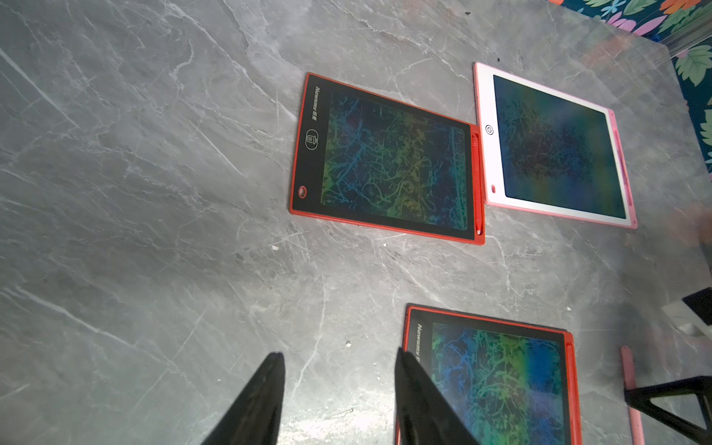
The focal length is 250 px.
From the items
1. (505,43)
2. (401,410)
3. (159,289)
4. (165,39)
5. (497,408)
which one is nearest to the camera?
(401,410)

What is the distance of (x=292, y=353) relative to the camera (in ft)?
0.68

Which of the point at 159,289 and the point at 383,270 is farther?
the point at 383,270

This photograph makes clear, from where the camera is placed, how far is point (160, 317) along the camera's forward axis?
0.614ft

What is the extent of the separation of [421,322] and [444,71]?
293 millimetres

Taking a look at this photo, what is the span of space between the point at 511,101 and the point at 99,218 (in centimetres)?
47.1

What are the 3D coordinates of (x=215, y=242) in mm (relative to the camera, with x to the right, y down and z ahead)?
(-110, 15, 208)

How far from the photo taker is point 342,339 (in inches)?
8.76

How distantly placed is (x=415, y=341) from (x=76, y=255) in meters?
0.28

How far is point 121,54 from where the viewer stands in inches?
8.49

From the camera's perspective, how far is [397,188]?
0.874 feet

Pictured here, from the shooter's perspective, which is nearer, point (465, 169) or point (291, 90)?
point (291, 90)

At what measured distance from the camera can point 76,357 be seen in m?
0.17

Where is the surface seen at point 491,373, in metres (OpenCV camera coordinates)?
(0.149, 0.146, 0.256)

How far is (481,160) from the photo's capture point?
1.013 ft

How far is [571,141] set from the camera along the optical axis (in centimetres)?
36.8

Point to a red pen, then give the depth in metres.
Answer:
(478, 185), 0.300 metres

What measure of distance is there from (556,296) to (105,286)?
453mm
